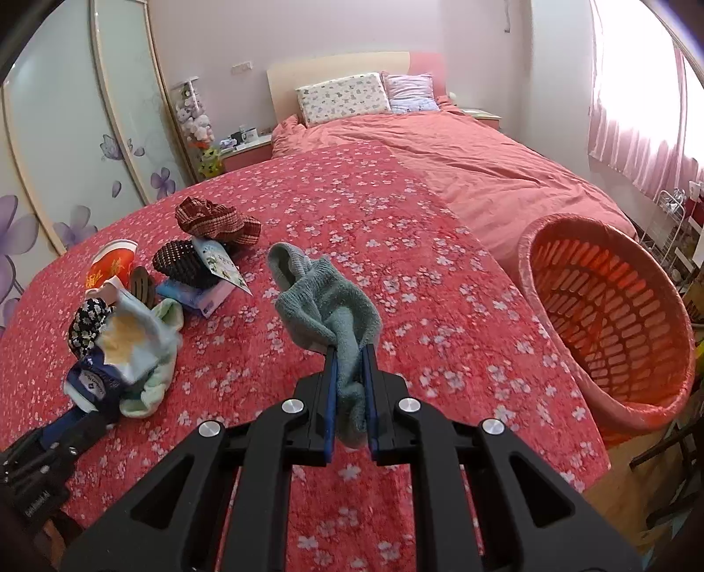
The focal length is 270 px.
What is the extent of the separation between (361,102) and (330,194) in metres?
1.844

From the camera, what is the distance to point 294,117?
1713 mm

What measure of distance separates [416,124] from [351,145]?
4.435ft

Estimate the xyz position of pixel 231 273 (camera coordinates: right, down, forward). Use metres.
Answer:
(-0.086, -0.010, 0.179)

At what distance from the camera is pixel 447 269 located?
0.203 meters

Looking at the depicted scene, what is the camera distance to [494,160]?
99.1cm

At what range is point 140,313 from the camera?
138 mm

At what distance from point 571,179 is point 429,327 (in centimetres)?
124.2

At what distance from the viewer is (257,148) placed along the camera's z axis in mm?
1684

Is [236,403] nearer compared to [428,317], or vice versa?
[236,403]

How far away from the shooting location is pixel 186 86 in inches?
52.69

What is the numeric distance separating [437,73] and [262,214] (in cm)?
240.4

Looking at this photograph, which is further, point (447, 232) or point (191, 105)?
point (191, 105)

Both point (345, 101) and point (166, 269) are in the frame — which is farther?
point (345, 101)

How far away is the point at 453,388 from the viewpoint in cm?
13.8

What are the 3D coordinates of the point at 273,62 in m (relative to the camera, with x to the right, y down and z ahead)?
(-0.615, -1.751, 1.506)

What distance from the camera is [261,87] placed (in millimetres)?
1632

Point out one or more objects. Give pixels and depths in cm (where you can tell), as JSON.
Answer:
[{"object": "grey-green sock", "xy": [328, 308], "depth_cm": 12.0}, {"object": "pale green sock", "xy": [158, 383], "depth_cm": 14.1}, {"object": "bed", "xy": [440, 282], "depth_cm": 19.5}, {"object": "orange laundry basket", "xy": [616, 409]}]
